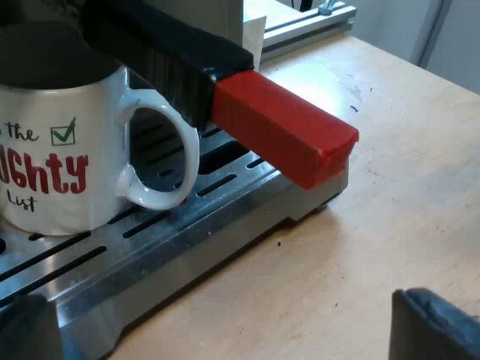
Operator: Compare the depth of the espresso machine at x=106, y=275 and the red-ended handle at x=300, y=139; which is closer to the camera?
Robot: red-ended handle
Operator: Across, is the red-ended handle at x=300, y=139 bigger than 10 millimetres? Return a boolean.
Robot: True
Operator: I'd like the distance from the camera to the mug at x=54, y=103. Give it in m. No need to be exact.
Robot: 0.24
